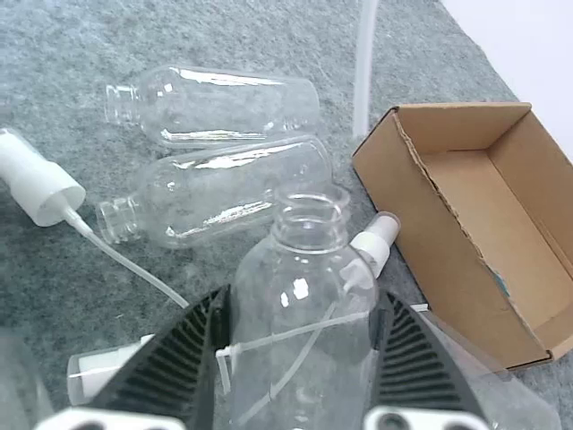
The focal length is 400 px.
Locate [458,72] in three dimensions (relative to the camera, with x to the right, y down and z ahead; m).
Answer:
(0.176, -0.154, 0.436)

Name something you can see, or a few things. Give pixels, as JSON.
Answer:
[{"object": "clear bottle", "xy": [303, 287]}]

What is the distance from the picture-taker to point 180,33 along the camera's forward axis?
0.282 metres

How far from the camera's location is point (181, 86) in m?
0.258

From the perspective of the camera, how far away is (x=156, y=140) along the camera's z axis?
0.230 m

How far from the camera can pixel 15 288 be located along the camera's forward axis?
0.167 m

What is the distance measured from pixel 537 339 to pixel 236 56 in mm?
256

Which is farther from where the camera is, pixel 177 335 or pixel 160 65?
pixel 160 65

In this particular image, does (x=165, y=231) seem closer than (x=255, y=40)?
Yes

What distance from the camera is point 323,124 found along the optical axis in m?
0.296

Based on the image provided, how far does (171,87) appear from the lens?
0.834 feet

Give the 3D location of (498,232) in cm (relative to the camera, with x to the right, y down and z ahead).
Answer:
(15.7, 1.3, 31.4)

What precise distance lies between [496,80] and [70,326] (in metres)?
0.484

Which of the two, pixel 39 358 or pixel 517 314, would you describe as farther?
pixel 517 314

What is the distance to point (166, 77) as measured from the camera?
257 millimetres

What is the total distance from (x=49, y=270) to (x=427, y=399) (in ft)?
0.539

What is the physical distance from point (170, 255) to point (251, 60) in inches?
6.65

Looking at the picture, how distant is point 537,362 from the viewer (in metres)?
0.198
